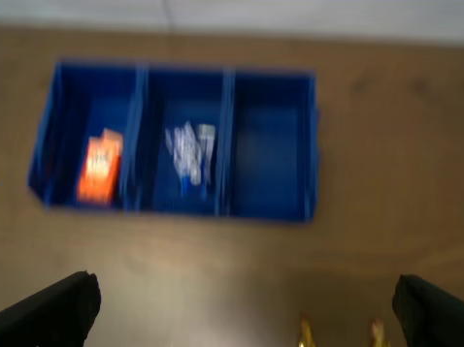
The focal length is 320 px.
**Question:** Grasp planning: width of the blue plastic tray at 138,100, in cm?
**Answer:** 16.6 cm

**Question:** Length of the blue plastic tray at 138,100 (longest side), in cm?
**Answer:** 28.9 cm

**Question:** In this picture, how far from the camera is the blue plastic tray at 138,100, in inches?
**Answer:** 13.5 in

